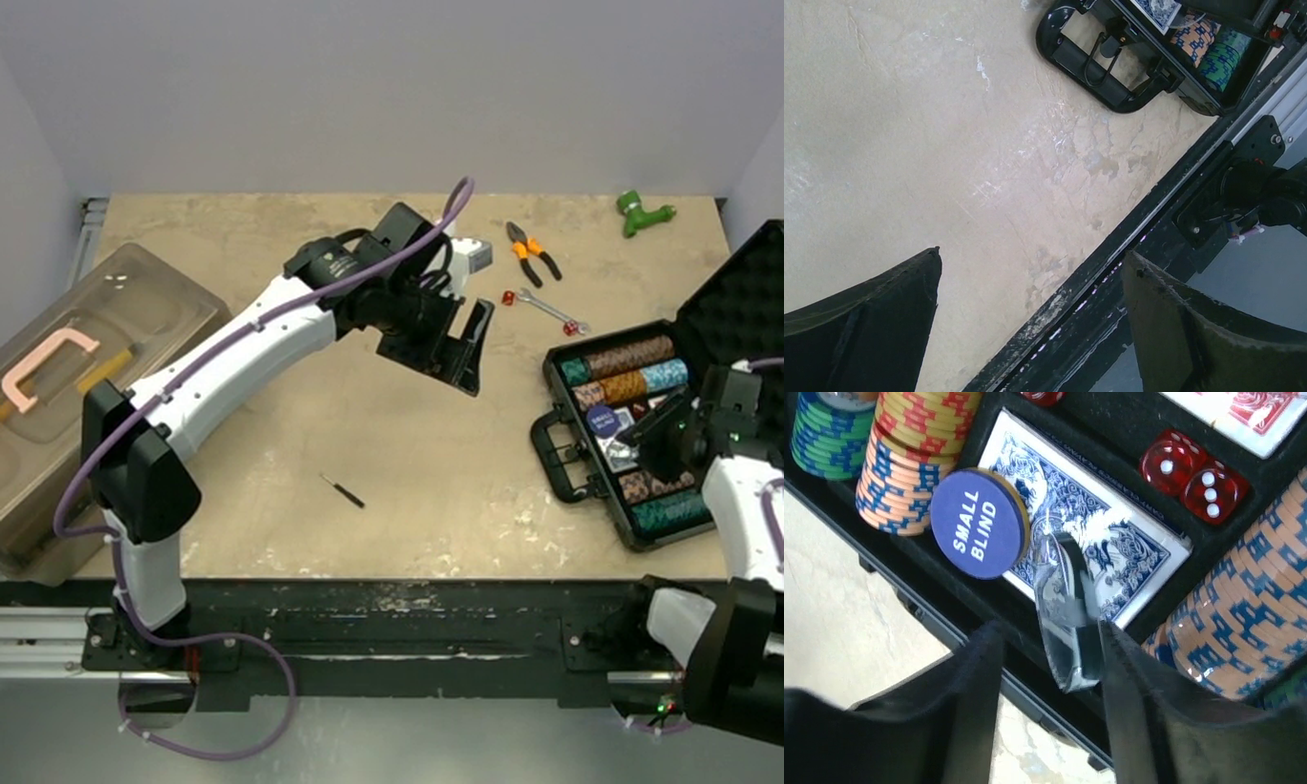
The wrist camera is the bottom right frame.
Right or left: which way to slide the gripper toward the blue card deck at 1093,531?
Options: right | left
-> right
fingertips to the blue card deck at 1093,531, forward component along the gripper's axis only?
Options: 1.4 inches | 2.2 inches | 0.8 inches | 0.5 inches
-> 1.4 inches
